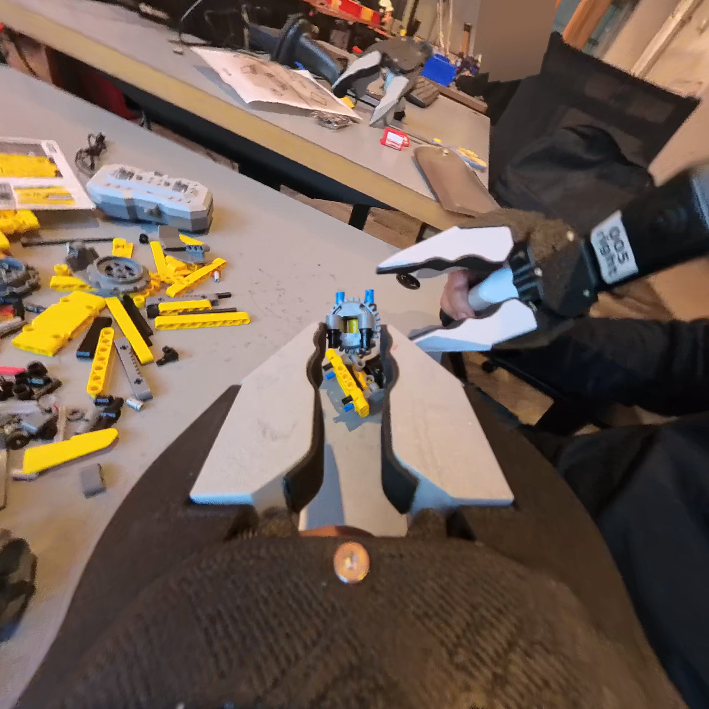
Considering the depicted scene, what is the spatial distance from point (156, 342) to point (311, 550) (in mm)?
237

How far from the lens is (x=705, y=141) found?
3486 millimetres

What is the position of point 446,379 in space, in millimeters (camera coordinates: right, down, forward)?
(30, 8, 97)

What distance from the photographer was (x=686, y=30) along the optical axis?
3908mm

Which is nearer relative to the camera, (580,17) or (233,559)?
(233,559)

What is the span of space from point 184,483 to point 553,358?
395 millimetres

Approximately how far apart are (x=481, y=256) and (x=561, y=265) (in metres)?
0.06

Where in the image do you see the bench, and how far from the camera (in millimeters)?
(291,265), 347 millimeters

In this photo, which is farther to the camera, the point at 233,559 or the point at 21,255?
the point at 21,255

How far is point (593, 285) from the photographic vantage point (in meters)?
0.22

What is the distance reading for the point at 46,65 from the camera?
1.64 metres

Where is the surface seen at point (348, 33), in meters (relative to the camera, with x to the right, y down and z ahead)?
(-0.075, -3.922, 3.638)

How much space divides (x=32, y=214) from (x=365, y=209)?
1.05 metres

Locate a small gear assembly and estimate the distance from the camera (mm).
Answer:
(352, 328), 148 mm

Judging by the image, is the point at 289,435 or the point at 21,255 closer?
the point at 289,435

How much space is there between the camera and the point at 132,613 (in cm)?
4.4

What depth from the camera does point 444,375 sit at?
0.324 feet

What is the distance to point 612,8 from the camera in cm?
447.9

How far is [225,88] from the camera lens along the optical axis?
1.408ft
